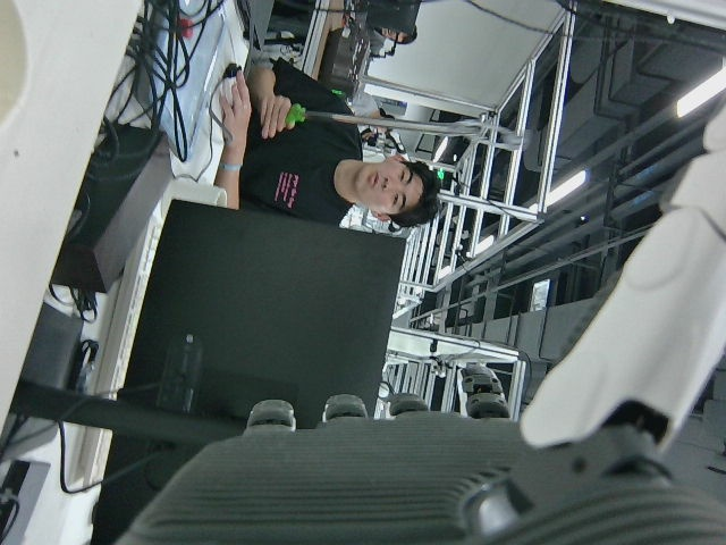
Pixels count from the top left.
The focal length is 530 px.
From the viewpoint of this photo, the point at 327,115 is 144.3 centimeters away.
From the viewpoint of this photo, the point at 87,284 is 59.7 centimeters away.
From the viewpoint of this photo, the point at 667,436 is 8.6 centimeters away.
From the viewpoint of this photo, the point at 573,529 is 7.7 centimeters away.
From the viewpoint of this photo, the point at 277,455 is 9.9 centimeters away.
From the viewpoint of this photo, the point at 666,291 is 8.9 centimeters away.
